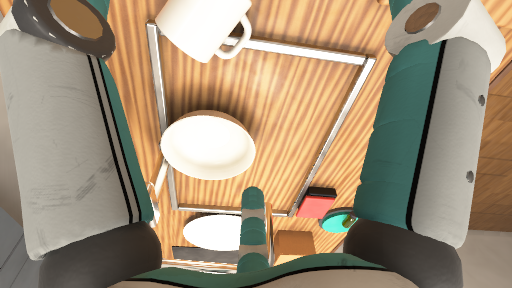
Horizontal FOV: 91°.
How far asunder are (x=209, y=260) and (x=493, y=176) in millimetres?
2522

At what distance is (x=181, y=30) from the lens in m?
0.286

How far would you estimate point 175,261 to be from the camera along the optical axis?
379 mm

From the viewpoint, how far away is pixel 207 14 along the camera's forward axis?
28.0cm

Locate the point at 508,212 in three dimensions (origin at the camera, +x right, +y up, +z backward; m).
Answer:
(2.645, -0.717, -2.618)

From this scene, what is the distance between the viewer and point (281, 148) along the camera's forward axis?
1.840ft

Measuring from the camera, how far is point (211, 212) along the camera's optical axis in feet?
2.365

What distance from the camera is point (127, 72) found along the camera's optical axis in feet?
1.379

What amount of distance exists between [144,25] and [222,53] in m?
0.124

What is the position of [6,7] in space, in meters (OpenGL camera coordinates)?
(-0.346, 0.189, -0.346)

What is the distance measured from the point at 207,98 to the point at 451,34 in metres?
0.436

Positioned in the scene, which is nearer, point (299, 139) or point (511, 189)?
point (299, 139)

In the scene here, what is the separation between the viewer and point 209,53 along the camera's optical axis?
1.042 ft

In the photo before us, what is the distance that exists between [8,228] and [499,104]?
2482 millimetres

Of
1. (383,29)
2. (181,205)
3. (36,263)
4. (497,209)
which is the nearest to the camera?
(383,29)

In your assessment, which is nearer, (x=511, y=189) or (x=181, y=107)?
(x=181, y=107)

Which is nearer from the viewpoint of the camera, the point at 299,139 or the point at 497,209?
the point at 299,139

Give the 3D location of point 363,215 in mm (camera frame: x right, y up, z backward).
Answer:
(20, -14, -47)

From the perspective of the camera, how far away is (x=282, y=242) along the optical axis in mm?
814

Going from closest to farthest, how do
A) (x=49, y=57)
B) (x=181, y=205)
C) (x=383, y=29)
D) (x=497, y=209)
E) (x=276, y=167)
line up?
(x=49, y=57) → (x=383, y=29) → (x=276, y=167) → (x=181, y=205) → (x=497, y=209)

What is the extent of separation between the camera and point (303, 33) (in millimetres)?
381

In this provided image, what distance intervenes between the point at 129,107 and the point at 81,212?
488 mm

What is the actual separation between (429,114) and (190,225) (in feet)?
2.649
